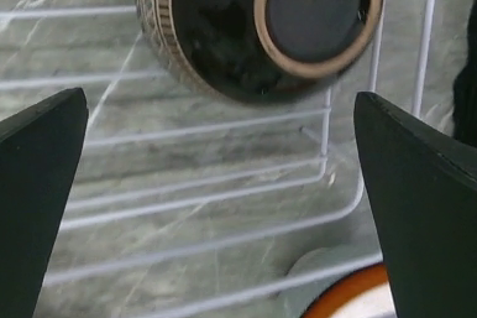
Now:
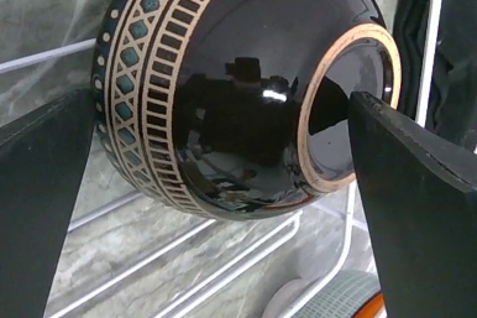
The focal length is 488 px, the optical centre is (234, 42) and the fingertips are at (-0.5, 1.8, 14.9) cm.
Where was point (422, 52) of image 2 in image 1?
out of view
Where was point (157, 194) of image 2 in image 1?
[167, 58]
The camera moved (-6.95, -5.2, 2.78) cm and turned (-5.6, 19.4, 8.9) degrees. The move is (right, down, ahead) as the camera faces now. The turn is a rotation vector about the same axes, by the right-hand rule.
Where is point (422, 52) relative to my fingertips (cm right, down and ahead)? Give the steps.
In image 1: out of view, so can't triangulate
Estimated depth ≈ 30.9 cm
Right of the camera = (x - centre x) · depth / focal length = (422 - 234) · 30.9 / 488 = 11.9 cm
Down from the camera = (y - centre y) · depth / focal length = (52 - 42) · 30.9 / 488 = 0.6 cm
Offset = (right, down, depth) - fingertips = (11.9, 0.6, 30.9) - (-0.5, 1.8, 14.9) = (12.4, -1.2, 16.0) cm
Between the fingers? no
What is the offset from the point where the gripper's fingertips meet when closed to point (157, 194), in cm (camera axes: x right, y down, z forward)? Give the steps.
In image 1: (167, 58)
Lens distortion: small
Corrected for the turn = (167, 58) rotated by (5.6, -19.4, -8.9) degrees = (-17, 34)
Disparity in x = -17 - 157 = -174 px
Pixels from centre = -17 - 234 = -251 px
Depth = (focal length · move right - pixels from centre · move ahead) / disparity = (488 · (-6.95) - (-251) · 2.78) / (-174) = (-3391.6 - (-697.78)) / (-174) = -2693.82 / (-174) = 15.5 cm
Right of the camera = (x - centre x) · depth / focal length = (157 - 234) · 15.5 / 488 = -2.4 cm
Down from the camera = (y - centre y) · depth / focal length = (194 - 42) · 15.5 / 488 = 4.8 cm
Offset = (right, down, depth) - fingertips = (-2.4, 4.8, 15.5) - (-0.5, 1.8, 14.9) = (-1.9, 3.0, 0.6) cm
Between the fingers? no
